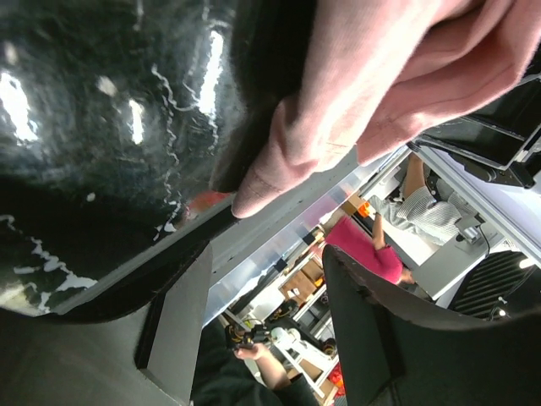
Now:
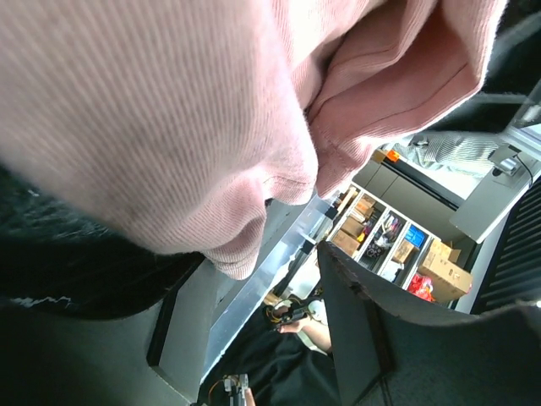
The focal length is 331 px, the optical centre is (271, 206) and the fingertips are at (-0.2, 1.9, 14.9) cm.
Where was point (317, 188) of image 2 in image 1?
[359, 153]
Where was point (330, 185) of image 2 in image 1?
[375, 152]
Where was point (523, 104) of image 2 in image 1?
[521, 146]
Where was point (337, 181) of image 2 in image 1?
[384, 149]
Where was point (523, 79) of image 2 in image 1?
[525, 123]
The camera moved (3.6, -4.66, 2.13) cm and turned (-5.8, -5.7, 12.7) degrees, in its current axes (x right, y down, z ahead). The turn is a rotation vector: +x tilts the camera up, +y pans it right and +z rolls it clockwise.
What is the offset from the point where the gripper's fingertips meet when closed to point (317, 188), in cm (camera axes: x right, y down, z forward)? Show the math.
Match in image 1: (359, 153)
Lens distortion: small
Corrected for the turn = (359, 153) rotated by (5.8, 5.7, -12.7) degrees = (379, 93)
Parallax in y = 93 - 188 = -95 px
Pixels from centre = 93 - 206 = -113 px
Depth = (focal length * move down - pixels from centre * move ahead) / parallax = (331 * (-4.66) - (-113) * 2.13) / (-95) = (-1542.46 - (-240.69)) / (-95) = -1301.77 / (-95) = 13.7 cm
Right of the camera = (x - centre x) * depth / focal length = (317 - 271) * 13.7 / 331 = 1.9 cm
Down from the camera = (y - centre y) * depth / focal length = (188 - 206) * 13.7 / 331 = -0.7 cm
Offset = (right, down, depth) - fingertips = (1.9, -0.7, 13.7) - (-0.2, 1.9, 14.9) = (2.1, -2.6, -1.2) cm
Between the fingers? no
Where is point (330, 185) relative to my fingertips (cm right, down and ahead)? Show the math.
Match in image 1: (375, 152)
Lens distortion: small
Corrected for the turn = (375, 152) rotated by (5.8, 5.7, -12.7) degrees = (396, 88)
Parallax in y = 88 - 185 = -97 px
Pixels from centre = 88 - 206 = -118 px
Depth = (focal length * move down - pixels from centre * move ahead) / parallax = (331 * (-4.66) - (-118) * 2.13) / (-97) = (-1542.46 - (-251.34)) / (-97) = -1291.12 / (-97) = 13.3 cm
Right of the camera = (x - centre x) * depth / focal length = (330 - 271) * 13.3 / 331 = 2.4 cm
Down from the camera = (y - centre y) * depth / focal length = (185 - 206) * 13.3 / 331 = -0.8 cm
Offset = (right, down, depth) - fingertips = (2.4, -0.8, 13.3) - (-0.2, 1.9, 14.9) = (2.6, -2.7, -1.6) cm
Between the fingers? no
